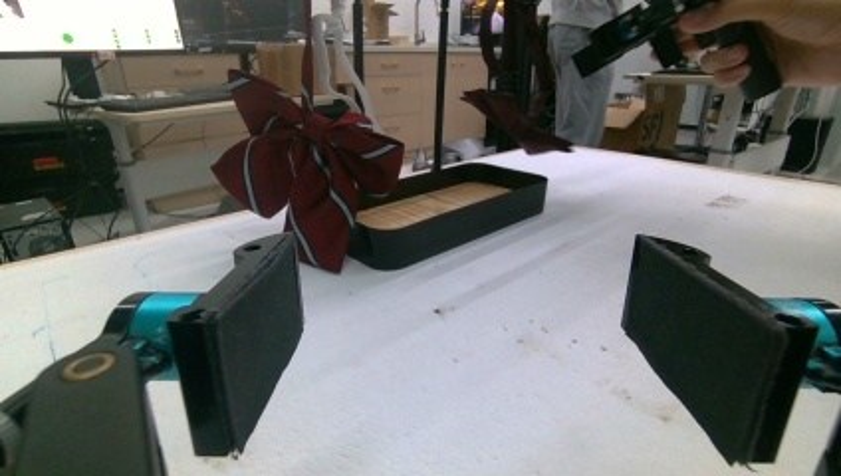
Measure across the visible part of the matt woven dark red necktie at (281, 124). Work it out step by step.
True size ~ 12.1 cm
Edge pixels: (242, 72), (353, 219)
Size in pixels = sqrt((353 - 242)**2 + (219 - 72)**2) = 184 px
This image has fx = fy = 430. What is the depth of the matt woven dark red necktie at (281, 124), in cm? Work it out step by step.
Depth = focal length * true size / size in pixels = 430 * 12.1 / 184 = 28.3 cm
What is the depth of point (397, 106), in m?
3.030
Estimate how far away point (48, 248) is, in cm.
130.2
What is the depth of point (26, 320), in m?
0.245
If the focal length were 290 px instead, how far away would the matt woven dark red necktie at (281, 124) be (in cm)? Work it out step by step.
Depth = focal length * true size / size in pixels = 290 * 12.1 / 184 = 19.1 cm
